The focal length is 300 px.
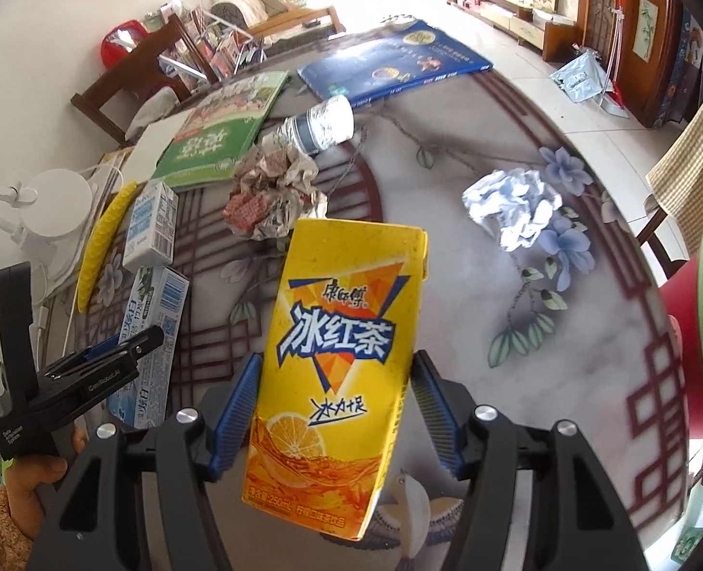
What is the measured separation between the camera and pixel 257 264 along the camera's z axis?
0.26m

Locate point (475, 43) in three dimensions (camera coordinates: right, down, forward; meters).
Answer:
(1.034, -1.930, 1.624)

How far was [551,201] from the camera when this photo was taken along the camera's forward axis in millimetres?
150

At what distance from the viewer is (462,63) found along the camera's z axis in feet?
1.01

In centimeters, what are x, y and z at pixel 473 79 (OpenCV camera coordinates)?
(16.7, -27.3, 30.0)

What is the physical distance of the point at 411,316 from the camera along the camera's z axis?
4.12 inches

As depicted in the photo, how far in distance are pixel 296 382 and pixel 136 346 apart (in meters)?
0.16

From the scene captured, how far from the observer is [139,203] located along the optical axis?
0.965 ft

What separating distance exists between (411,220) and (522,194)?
98 mm

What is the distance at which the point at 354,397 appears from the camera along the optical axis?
0.10 metres

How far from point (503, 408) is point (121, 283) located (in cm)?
43.2

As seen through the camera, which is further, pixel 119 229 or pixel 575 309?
pixel 119 229

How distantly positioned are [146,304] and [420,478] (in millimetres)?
258

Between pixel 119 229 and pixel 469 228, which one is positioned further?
pixel 119 229

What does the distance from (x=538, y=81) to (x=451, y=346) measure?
215.0cm

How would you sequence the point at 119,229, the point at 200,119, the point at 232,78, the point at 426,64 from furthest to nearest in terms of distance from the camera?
1. the point at 232,78
2. the point at 200,119
3. the point at 119,229
4. the point at 426,64

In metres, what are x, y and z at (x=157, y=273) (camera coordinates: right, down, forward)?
(-0.175, -0.010, 0.226)

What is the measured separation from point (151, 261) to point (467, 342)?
31.3 cm

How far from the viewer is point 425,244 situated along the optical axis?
0.11 meters

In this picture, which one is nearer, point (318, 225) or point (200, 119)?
point (318, 225)

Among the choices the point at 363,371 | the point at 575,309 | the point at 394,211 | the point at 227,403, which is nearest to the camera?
the point at 227,403

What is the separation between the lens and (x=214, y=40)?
963mm

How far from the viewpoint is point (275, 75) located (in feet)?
1.29
